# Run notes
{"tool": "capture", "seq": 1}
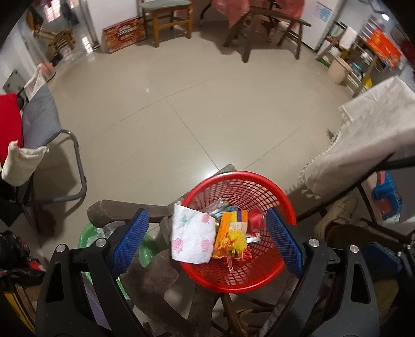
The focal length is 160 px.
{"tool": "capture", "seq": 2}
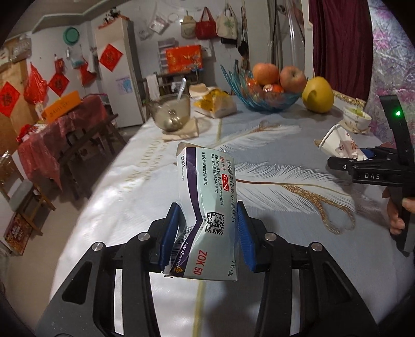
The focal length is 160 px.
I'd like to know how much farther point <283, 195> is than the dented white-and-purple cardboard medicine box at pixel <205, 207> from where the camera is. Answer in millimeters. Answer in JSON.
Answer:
{"estimate_mm": 93}
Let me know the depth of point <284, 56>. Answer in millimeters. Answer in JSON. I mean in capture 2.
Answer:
{"estimate_mm": 1665}
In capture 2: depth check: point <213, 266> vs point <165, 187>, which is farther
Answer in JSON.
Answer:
{"estimate": "point <165, 187>"}
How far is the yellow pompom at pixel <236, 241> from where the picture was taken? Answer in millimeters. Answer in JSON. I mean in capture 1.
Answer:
{"estimate_mm": 282}
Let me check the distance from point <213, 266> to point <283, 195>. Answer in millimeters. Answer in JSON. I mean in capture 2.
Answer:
{"estimate_mm": 154}
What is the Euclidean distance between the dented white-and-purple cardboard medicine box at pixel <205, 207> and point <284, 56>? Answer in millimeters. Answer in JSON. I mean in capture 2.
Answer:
{"estimate_mm": 2483}
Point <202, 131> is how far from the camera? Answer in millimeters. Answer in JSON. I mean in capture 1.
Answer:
{"estimate_mm": 808}
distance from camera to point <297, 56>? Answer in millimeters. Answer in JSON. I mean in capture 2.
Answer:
{"estimate_mm": 1051}
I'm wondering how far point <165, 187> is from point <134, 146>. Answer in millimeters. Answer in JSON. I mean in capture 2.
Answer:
{"estimate_mm": 177}
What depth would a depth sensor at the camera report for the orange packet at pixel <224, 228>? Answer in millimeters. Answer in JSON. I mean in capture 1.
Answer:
{"estimate_mm": 305}
